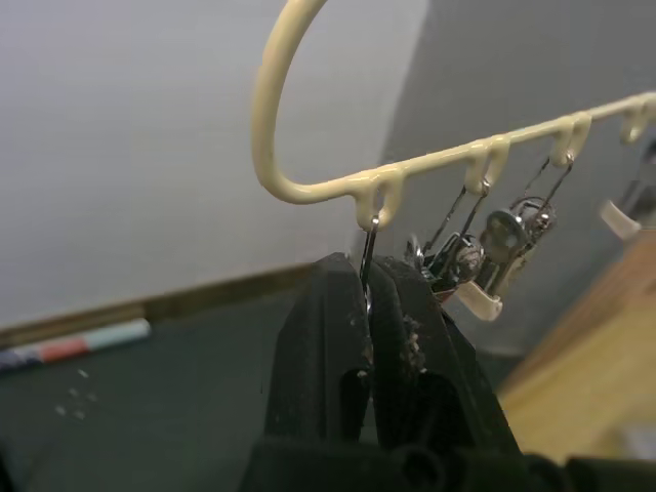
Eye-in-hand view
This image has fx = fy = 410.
Input: How much farther than the spot at x=279, y=84 is the spot at x=77, y=325 from the camera (m)?
Output: roughly 0.743 m
Input: What's the z-distance of the spot at x=320, y=324 from the camera (m)?
Output: roughly 0.070 m
Input: Please report the distance between the lens and the spot at x=633, y=105. I need it in m.
Output: roughly 0.182 m
